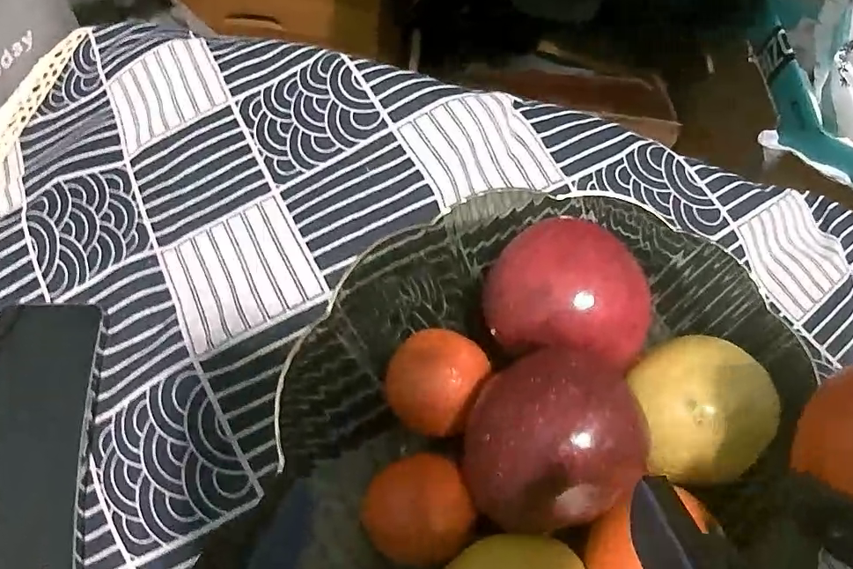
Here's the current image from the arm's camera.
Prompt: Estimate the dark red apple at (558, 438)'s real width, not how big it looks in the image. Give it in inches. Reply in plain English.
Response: Just about 2.6 inches.

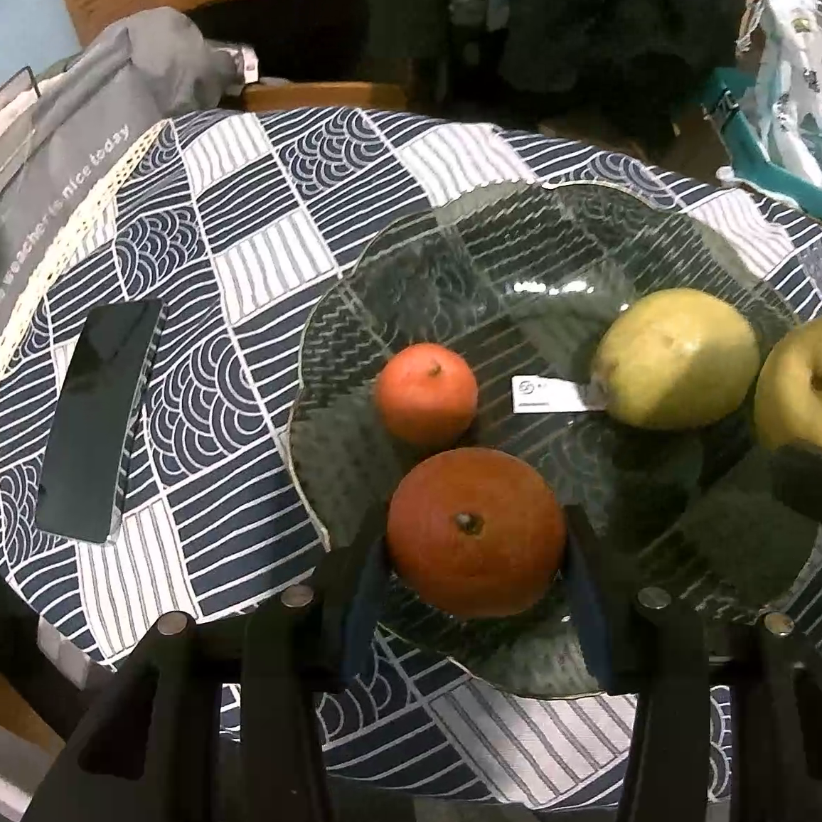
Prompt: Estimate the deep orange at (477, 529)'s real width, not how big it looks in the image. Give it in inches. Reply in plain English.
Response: Just about 1.7 inches.

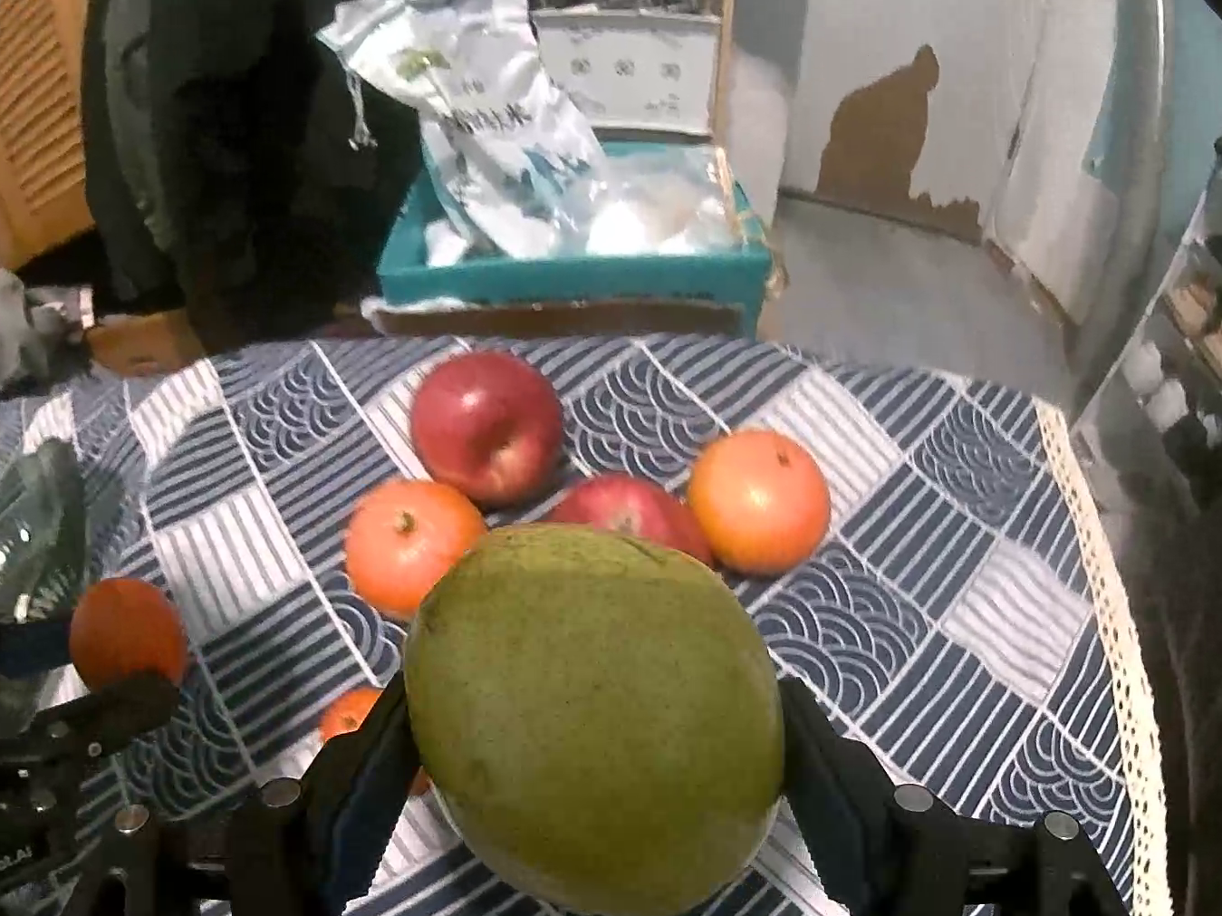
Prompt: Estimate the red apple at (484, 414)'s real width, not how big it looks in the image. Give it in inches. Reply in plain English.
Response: Just about 2.7 inches.

